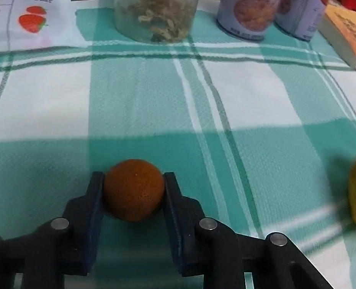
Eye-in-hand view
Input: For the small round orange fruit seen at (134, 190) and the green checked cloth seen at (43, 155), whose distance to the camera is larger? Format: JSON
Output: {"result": "green checked cloth"}
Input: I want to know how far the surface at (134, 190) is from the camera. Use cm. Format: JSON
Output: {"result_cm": 10.0}
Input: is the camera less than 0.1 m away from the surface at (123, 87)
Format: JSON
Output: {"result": false}
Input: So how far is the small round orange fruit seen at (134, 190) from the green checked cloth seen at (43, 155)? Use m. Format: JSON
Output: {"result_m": 0.072}
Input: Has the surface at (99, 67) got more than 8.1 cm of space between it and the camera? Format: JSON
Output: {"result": true}
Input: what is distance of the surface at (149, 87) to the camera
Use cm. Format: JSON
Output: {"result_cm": 17.2}
